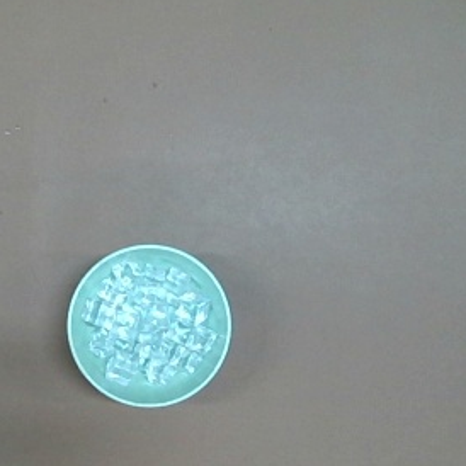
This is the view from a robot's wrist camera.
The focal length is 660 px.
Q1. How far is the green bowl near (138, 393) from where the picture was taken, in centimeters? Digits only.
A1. 56.9

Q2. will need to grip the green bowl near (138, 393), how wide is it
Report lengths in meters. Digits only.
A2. 0.136

